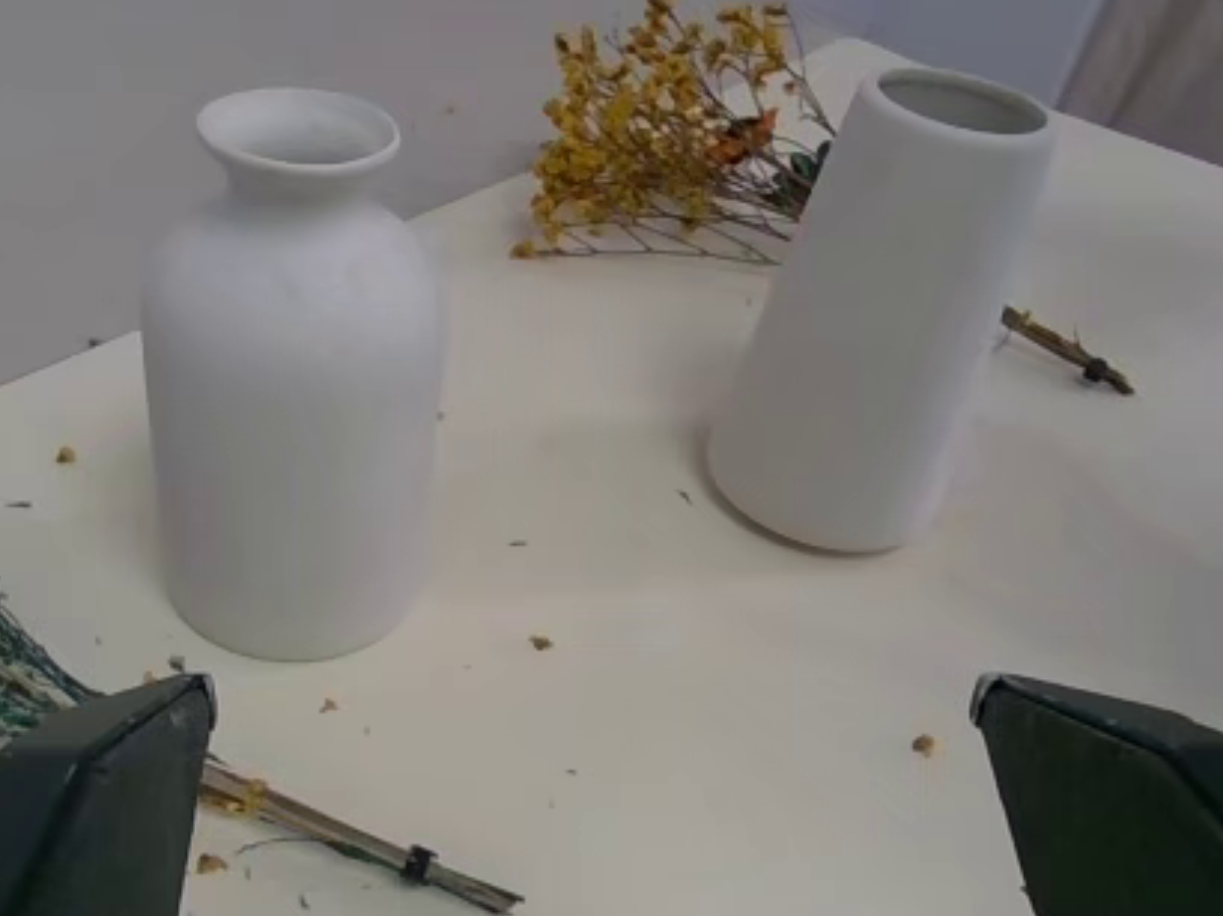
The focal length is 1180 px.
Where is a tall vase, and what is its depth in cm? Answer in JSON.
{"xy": [293, 305], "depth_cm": 26.8}
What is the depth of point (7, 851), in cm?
6.8
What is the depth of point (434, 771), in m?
0.313
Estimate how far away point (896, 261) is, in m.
0.329
